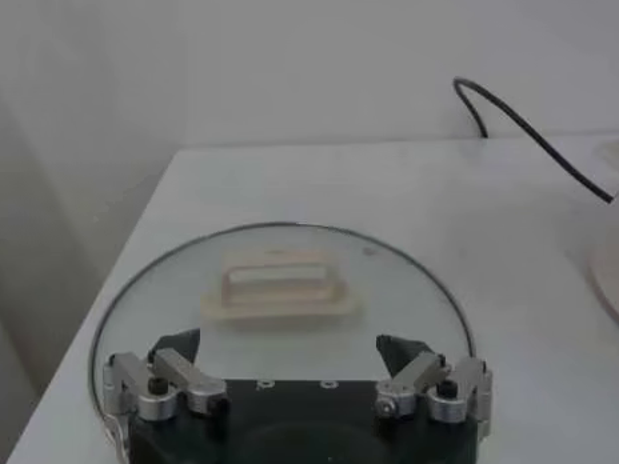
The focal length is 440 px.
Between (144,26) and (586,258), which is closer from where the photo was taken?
(586,258)

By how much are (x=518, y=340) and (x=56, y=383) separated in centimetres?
32.5

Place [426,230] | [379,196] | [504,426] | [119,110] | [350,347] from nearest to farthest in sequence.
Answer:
[504,426] → [350,347] → [426,230] → [379,196] → [119,110]

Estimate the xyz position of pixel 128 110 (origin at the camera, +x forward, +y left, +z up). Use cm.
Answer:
(58.2, 24.9, 16.8)

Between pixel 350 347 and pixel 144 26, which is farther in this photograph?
pixel 144 26

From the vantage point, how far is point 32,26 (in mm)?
513

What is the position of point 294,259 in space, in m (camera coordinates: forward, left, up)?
(0.296, 0.011, -0.018)

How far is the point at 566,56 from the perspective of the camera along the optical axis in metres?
0.610

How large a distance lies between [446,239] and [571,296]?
0.111m

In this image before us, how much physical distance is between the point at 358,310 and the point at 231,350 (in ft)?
0.335

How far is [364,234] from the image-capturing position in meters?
0.438

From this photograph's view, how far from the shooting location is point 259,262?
292 millimetres

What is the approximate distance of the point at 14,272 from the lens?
0.710 metres

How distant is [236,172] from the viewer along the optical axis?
556 millimetres

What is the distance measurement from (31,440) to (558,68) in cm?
71.0

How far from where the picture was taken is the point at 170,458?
120mm

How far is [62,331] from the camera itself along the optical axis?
0.793m

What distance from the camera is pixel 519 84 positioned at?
2.049ft

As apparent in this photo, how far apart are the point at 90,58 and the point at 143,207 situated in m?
0.225

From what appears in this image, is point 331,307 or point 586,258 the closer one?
point 331,307

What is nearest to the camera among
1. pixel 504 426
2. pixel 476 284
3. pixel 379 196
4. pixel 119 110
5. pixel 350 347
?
pixel 504 426

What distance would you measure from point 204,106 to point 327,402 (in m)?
0.519

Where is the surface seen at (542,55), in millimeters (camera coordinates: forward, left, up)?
(605, -303, 231)
